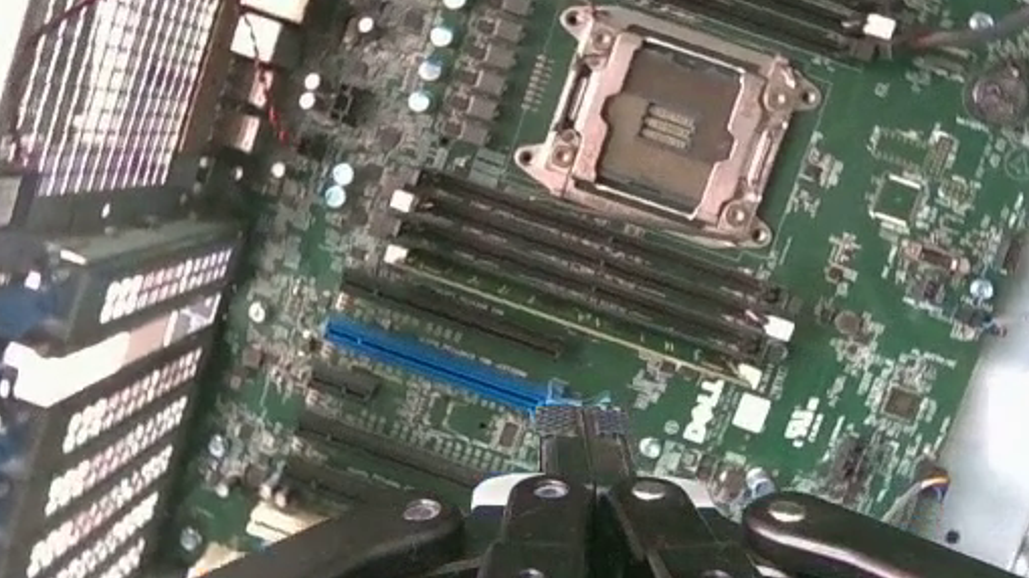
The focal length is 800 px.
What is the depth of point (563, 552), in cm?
8.9
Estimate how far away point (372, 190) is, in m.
0.319
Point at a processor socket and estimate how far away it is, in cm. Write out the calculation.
Pixel: (668, 128)
Edge pixels: (563, 95), (772, 159)
Apparent size = sqrt((772 - 563)**2 + (159 - 95)**2) = 219 px
Real size ~ 8.4 cm
Distance = focal length * real size / apparent size = 800 * 8.4 / 219 = 30.7 cm
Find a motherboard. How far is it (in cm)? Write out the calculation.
Pixel: (597, 138)
Edge pixels: (223, 145), (973, 362)
Apparent size = sqrt((973 - 223)**2 + (362 - 145)**2) = 781 px
Real size ~ 30.8 cm
Distance = focal length * real size / apparent size = 800 * 30.8 / 781 = 31.5 cm
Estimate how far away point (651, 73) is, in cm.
30.9
